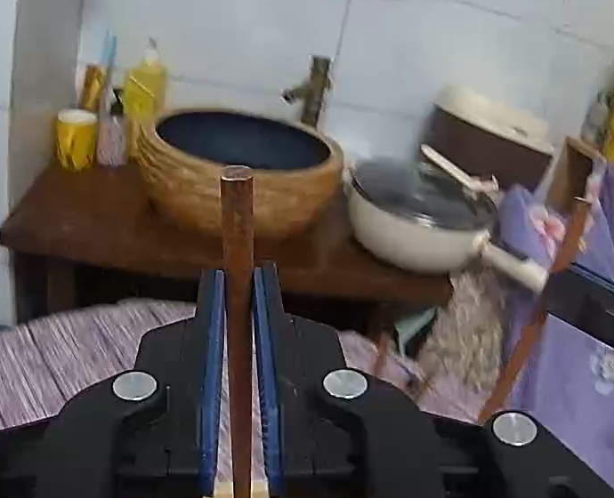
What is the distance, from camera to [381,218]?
920 millimetres

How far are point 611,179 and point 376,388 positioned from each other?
4.390 feet

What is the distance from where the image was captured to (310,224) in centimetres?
99.5

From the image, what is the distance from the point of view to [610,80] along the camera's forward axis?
1323 millimetres

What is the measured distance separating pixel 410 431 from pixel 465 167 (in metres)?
1.09

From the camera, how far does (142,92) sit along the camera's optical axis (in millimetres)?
1092

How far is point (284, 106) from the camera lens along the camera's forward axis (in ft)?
4.03

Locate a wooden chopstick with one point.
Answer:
(237, 344)

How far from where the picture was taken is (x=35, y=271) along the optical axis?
3.213ft

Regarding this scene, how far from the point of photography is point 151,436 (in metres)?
0.08

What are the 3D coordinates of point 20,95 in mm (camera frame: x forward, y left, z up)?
(803, 482, 246)

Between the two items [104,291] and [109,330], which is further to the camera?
[104,291]

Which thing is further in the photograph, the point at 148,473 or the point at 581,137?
the point at 581,137

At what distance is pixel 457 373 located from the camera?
3.350 ft

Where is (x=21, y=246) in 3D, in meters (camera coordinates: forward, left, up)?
(0.813, 0.464, -0.011)

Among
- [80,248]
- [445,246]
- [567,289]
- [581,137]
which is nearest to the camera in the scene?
[567,289]

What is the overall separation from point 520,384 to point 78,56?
45.13 inches

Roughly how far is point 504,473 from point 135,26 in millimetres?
1214
